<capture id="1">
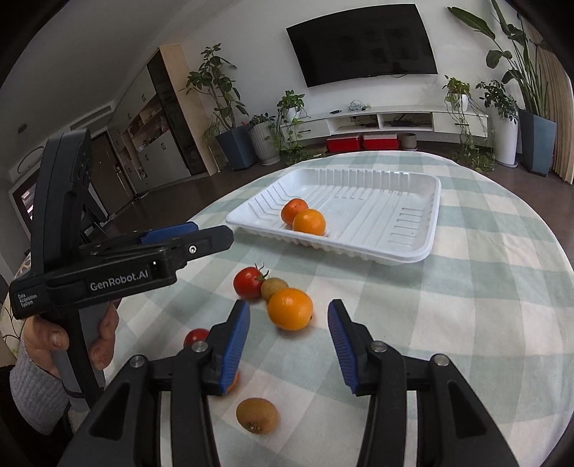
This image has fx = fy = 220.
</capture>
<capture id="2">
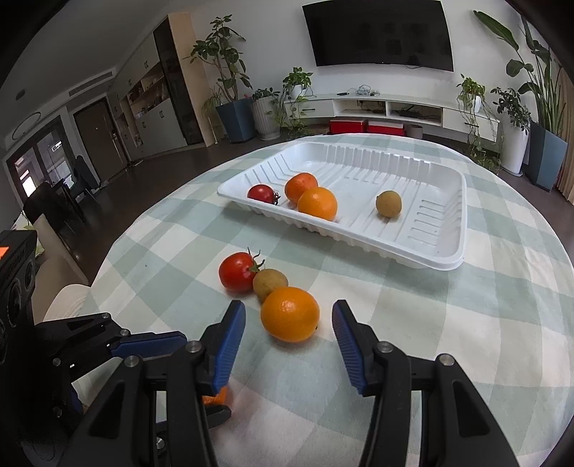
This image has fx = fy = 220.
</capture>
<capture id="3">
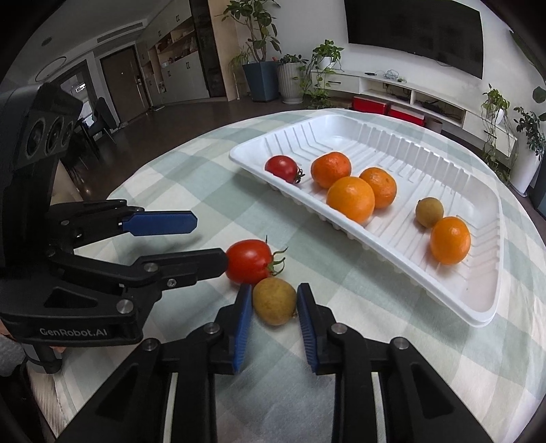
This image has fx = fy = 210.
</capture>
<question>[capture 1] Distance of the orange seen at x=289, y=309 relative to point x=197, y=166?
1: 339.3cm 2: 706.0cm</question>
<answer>1</answer>
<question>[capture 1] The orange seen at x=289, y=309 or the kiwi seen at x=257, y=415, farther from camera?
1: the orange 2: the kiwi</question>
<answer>1</answer>
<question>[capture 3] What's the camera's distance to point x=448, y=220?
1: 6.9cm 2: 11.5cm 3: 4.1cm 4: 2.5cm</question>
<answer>2</answer>
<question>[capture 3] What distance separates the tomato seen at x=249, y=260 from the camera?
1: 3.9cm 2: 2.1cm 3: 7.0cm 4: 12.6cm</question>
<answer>4</answer>
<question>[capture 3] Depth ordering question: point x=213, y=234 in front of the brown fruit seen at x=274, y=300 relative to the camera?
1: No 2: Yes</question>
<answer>1</answer>
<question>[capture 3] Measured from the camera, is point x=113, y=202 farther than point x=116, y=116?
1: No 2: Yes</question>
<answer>1</answer>
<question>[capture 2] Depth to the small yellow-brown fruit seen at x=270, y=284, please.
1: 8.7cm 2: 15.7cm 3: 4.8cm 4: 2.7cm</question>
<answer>2</answer>
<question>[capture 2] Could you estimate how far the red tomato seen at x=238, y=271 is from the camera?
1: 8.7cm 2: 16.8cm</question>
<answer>2</answer>
